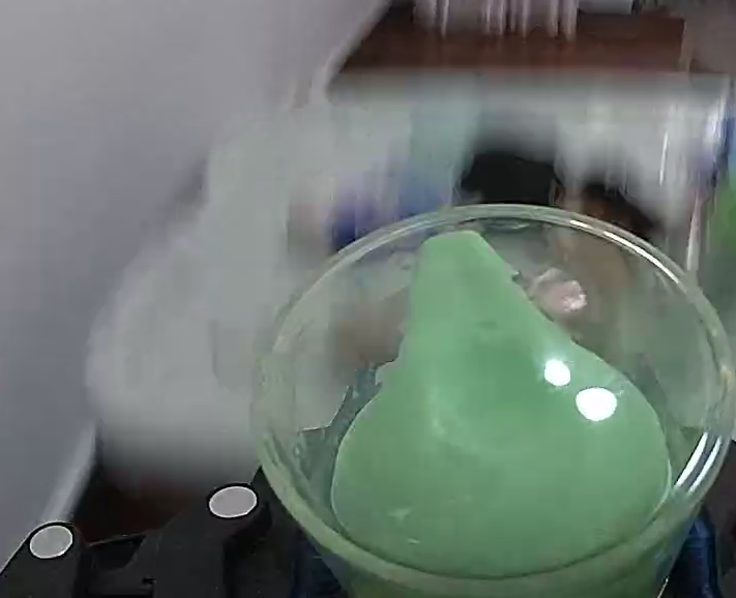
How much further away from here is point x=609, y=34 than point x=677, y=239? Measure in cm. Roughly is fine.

170 cm

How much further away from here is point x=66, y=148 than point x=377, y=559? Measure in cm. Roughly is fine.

51 cm

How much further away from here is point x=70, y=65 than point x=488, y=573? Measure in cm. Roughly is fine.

50 cm

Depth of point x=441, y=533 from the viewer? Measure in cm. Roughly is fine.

7 cm

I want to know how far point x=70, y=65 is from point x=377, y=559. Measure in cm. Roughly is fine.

64 cm

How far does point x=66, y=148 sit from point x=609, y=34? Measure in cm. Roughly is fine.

207 cm

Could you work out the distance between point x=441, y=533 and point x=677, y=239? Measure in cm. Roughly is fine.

36 cm

